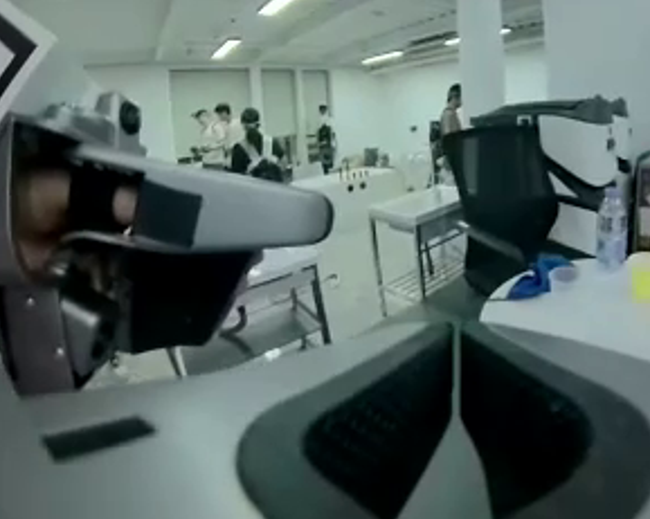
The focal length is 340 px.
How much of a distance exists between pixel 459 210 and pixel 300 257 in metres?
1.032

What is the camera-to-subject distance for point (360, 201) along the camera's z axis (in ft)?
14.395

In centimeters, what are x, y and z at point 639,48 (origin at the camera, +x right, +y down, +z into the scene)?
(209.8, -138.0, 131.1)

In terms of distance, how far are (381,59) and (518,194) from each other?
517.2 cm

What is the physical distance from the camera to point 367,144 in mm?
5943

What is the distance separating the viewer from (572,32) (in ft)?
5.571

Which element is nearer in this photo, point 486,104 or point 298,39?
point 486,104

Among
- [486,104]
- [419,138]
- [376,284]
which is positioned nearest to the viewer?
[486,104]

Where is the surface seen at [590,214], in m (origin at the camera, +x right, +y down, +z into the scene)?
(1.116, -0.134, 1.151)

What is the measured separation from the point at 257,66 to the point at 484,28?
4.867 meters

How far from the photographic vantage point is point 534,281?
637mm

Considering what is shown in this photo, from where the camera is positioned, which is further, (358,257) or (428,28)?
(428,28)

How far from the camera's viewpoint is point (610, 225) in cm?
54.1

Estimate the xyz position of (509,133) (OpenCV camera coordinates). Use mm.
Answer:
(738, -499, 1172)

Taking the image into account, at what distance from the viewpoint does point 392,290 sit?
2.340 m

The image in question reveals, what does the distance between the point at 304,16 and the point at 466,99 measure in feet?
11.175

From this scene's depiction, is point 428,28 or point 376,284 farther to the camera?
point 428,28

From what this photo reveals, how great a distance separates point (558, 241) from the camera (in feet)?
4.077

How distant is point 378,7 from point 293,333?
406.2cm

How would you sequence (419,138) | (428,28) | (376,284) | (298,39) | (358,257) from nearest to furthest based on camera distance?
(376,284) < (358,257) < (428,28) < (298,39) < (419,138)

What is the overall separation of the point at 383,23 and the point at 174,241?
5.403 meters

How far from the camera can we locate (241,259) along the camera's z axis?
165mm

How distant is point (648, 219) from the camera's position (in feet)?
4.401
